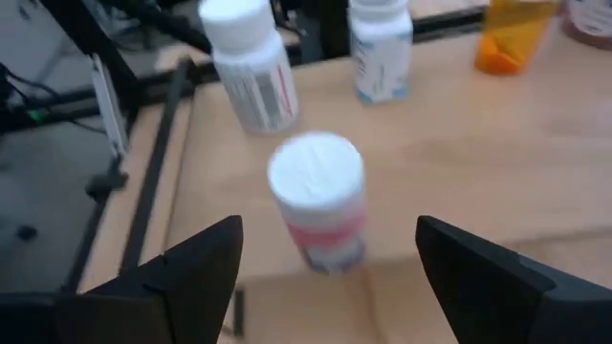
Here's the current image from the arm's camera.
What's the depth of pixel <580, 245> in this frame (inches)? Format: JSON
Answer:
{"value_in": 11.2}
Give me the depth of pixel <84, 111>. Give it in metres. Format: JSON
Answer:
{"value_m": 0.546}
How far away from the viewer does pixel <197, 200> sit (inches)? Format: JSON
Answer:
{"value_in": 8.8}
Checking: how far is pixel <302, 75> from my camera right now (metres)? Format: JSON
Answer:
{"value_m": 0.288}
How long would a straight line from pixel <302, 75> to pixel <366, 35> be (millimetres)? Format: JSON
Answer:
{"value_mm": 91}
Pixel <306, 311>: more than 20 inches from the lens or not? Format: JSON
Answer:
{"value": false}
